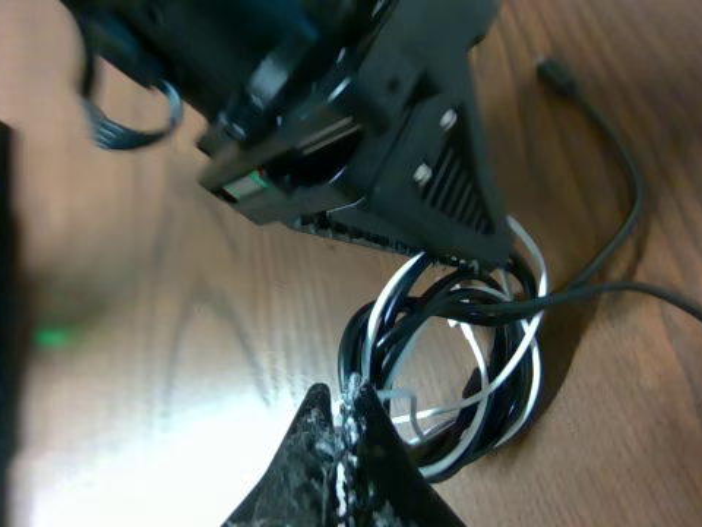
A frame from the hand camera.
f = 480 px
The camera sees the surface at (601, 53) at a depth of 27.1 centimeters.
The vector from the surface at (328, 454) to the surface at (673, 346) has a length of 20.9 centimeters.
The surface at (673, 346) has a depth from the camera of 21.8 centimeters.
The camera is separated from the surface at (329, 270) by 28.4 centimeters.
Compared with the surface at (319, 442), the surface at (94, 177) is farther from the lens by 30.5 centimeters.
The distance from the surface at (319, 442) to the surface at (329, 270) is 21.3 centimeters.
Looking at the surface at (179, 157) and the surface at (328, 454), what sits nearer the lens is the surface at (328, 454).
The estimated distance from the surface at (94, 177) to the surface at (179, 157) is 8.4 centimeters.
